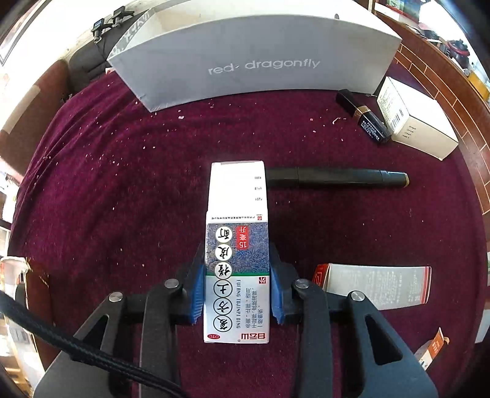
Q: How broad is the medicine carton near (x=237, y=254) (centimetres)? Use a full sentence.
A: Edge to edge, the medicine carton near (x=237, y=254) spans 3.2 cm.
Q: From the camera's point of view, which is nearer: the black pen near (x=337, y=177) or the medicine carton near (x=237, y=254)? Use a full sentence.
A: Of the black pen near (x=337, y=177) and the medicine carton near (x=237, y=254), the one in front from the camera's view is the medicine carton.
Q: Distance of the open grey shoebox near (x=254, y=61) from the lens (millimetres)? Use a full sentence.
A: Looking through the camera, the open grey shoebox near (x=254, y=61) is about 136 mm away.
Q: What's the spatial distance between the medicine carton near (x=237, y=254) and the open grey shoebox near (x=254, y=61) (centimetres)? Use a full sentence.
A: The straight-line distance between the medicine carton near (x=237, y=254) and the open grey shoebox near (x=254, y=61) is 16.0 cm.
